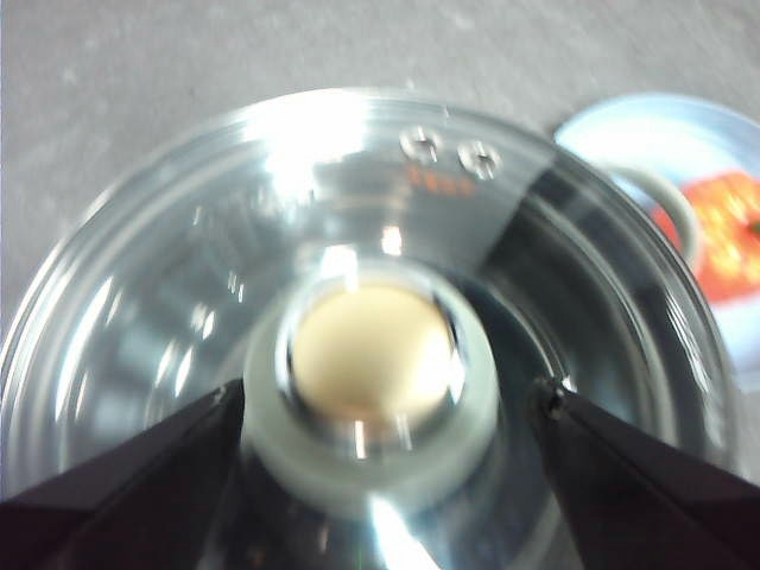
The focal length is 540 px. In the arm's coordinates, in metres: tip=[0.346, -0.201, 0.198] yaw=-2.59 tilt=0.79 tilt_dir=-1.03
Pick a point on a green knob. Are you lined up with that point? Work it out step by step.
Green knob: at (374, 368)
Where the gripper would land if lowered straight down: (388, 394)
Error right in the picture ≈ -0.003 m
Error up in the picture ≈ 0.004 m
Picture right, in the arm's axes = (cos(yaw), sin(yaw)) = (cos(-2.59), sin(-2.59)) = (-0.852, -0.524)
Picture up, in the arm's axes = (-sin(yaw), cos(yaw)) = (0.524, -0.852)
Move = error right × picture right + error up × picture up = -0.003 × (-0.852, -0.524) + 0.004 × (0.524, -0.852) = (0.005, -0.002) m
New position = tip + move = (0.346, -0.201) + (0.005, -0.002) = (0.351, -0.203) m
Distance to move = √(0.005² + (-0.002)²) = 0.005 m
Lined up (within 0.02 m)? 0.005 < 0.02, so yes
